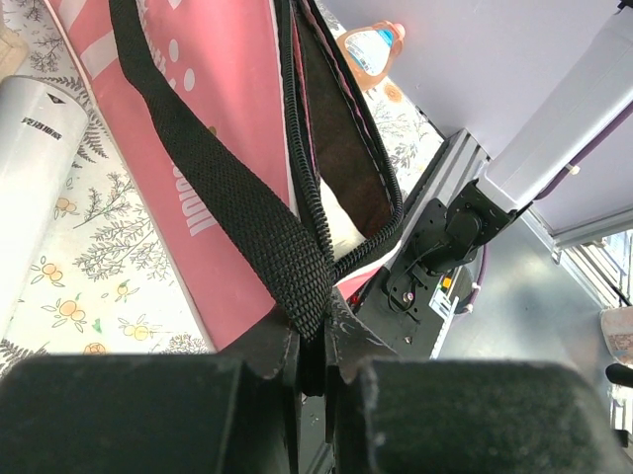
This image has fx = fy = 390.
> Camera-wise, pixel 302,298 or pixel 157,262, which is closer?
Pixel 302,298, I think.
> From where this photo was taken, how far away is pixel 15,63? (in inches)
I'd estimate 13.9 in.
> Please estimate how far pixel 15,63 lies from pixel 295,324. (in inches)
About 16.5 in, straight-line.
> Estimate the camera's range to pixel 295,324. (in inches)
That's 3.9 in.
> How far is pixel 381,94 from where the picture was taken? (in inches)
Pixel 381,94 sits about 24.9 in away.
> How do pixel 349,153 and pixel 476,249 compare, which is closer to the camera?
Pixel 349,153 is nearer the lens.
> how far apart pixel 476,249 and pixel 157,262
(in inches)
Roughly 14.5 in in a straight line.
